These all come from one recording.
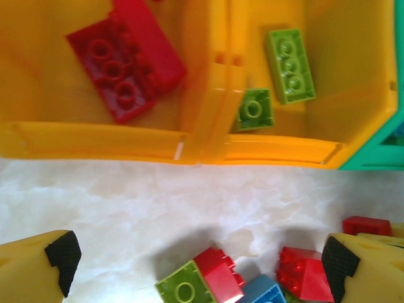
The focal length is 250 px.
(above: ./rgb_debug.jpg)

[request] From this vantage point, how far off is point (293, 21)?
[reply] 23.3cm or so.
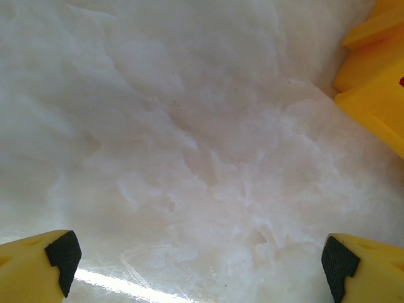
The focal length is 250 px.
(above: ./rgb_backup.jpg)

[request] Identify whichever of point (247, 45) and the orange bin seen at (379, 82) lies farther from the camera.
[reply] Point (247, 45) is further away.
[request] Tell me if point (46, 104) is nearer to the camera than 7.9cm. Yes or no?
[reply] no
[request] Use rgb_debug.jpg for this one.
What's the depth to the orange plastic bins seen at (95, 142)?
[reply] I'd say 14.3cm.
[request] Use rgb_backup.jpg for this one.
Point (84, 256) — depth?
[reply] Maybe 13.3cm.
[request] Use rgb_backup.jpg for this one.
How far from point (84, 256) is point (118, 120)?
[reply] Roughly 7.6cm in a straight line.
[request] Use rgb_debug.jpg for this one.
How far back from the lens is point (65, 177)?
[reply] Its depth is about 17.8cm.
